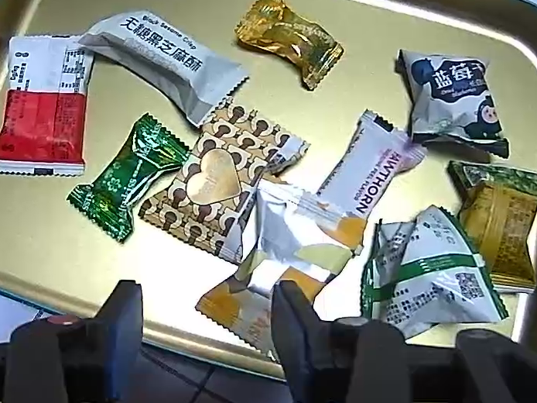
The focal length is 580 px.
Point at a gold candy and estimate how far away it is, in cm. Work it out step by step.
Position in the image: (288, 35)
Opposite edges: (248, 10), (328, 73)
Apparent size = sqrt((328 - 248)^2 + (73 - 10)^2) = 102 px
Actual size: about 5.2 cm
Depth = focal length * actual size / apparent size = 580 * 5.2 / 102 = 29.6 cm
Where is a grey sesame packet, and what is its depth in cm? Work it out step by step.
Position in the image: (165, 58)
Opposite edges: (145, 82), (181, 32)
Apparent size = sqrt((181 - 145)^2 + (82 - 32)^2) = 62 px
Actual size: about 3.1 cm
Depth = focal length * actual size / apparent size = 580 * 3.1 / 62 = 29.0 cm
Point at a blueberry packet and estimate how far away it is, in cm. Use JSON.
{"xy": [453, 104], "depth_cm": 25.4}
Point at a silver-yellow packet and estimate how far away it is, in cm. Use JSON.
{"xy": [280, 260], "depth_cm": 24.6}
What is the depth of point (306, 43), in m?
0.279
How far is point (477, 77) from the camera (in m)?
0.257
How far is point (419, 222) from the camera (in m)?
0.236
